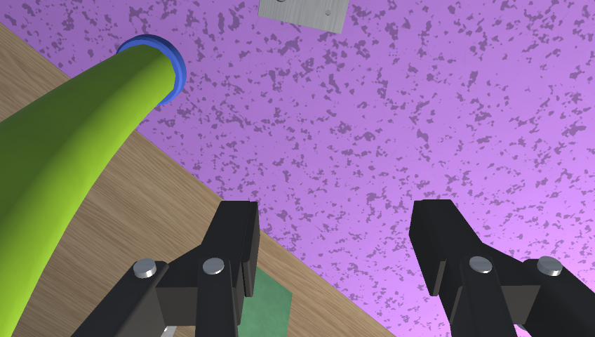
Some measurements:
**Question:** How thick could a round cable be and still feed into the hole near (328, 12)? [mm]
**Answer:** 6 mm

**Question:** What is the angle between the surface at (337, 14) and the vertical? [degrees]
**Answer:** 90°

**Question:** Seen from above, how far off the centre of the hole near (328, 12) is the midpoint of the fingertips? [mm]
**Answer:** 13 mm

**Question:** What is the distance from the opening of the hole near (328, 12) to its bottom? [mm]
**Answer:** 4 mm

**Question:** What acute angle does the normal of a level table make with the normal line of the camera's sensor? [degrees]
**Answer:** 29°

